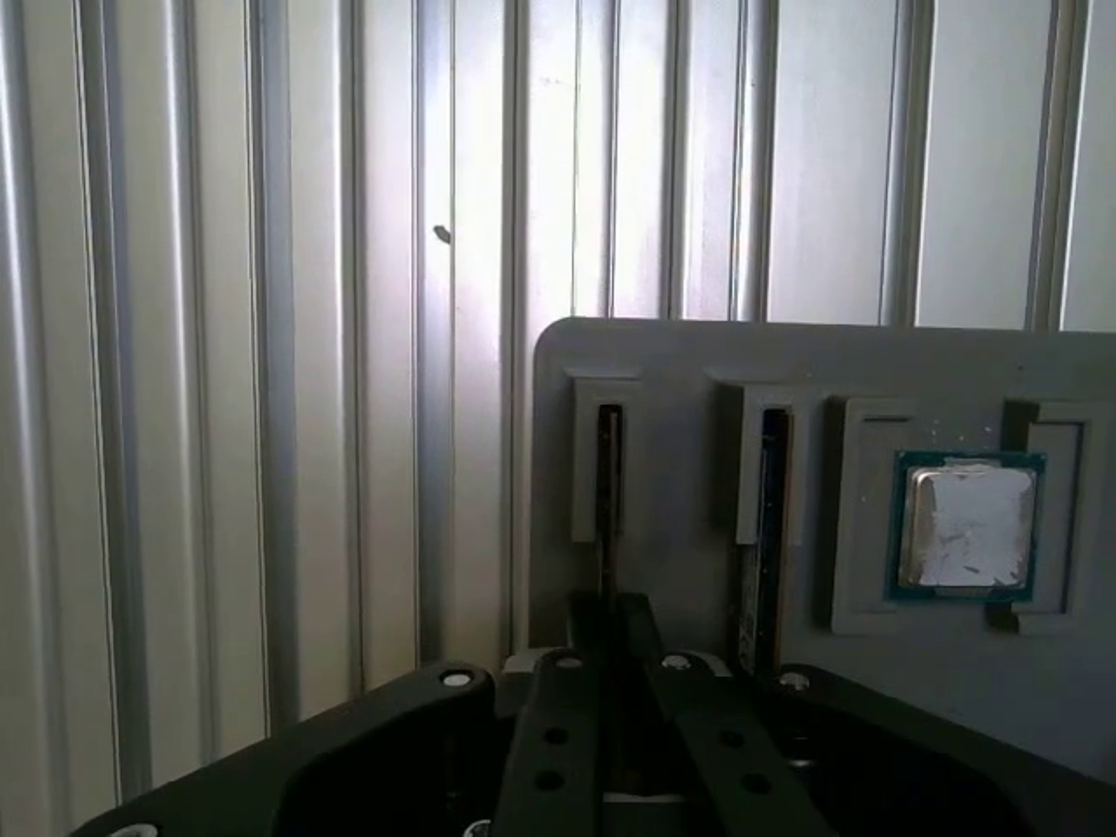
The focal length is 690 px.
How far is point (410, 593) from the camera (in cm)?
18.0
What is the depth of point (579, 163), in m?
0.170
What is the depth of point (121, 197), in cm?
16.7
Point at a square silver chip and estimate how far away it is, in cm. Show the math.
Position in the image: (970, 506)
Edges: (904, 521), (1031, 532)
Size in pixels = sqrt((1031 - 904)**2 + (532 - 521)**2) = 127 px
True size ~ 3.1 cm
Depth = focal length * true size / size in pixels = 690 * 3.1 / 127 = 16.8 cm
